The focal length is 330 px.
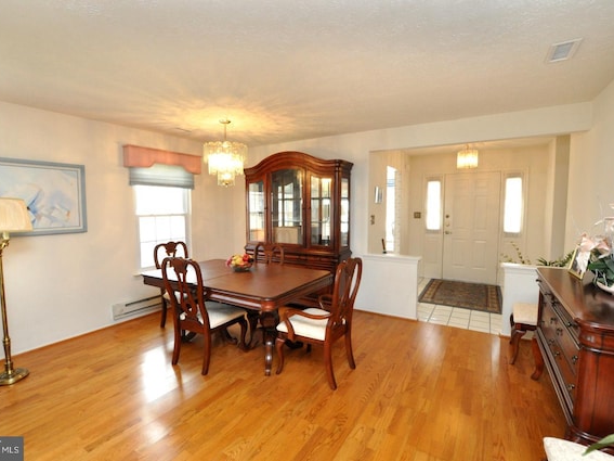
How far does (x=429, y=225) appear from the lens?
6260 mm

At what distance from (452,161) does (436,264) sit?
189cm

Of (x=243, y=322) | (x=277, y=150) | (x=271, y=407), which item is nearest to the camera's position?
(x=271, y=407)

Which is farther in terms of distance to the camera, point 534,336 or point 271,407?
point 534,336

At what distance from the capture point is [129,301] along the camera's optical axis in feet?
12.4

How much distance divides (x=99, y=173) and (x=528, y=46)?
3.89 metres

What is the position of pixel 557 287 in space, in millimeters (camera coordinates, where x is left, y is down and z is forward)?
(-1428, 329, 1919)

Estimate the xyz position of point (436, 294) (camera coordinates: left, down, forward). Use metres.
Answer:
(-2.00, 0.99, 5.12)

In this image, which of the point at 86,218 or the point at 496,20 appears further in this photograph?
the point at 86,218

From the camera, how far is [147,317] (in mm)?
3931

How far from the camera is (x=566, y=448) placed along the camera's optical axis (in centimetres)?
111

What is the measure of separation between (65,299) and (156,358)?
1232mm

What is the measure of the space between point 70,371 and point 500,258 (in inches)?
239

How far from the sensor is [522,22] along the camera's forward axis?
1.71 metres

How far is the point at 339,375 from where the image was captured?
8.74 ft

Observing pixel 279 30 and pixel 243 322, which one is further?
pixel 243 322

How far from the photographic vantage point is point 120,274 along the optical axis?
3.70m

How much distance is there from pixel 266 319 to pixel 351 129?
244cm

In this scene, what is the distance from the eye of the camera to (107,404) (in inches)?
87.6

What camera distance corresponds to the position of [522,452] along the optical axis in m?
1.87

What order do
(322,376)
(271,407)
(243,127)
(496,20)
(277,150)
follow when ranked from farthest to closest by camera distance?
(277,150)
(243,127)
(322,376)
(271,407)
(496,20)

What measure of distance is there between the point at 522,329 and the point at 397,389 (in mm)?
1214

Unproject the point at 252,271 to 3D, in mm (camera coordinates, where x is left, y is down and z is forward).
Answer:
(547, 413, 3246)
